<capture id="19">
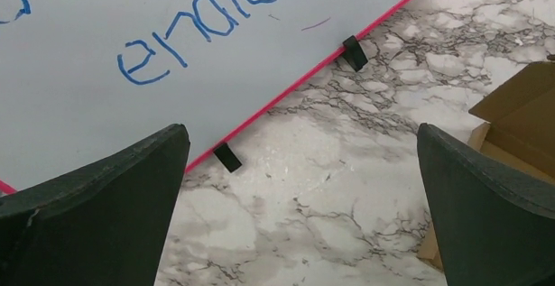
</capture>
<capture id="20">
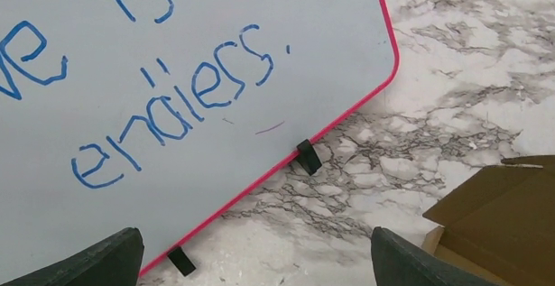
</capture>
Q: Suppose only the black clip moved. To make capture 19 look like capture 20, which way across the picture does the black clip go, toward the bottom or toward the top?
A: toward the bottom
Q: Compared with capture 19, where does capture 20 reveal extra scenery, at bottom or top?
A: top
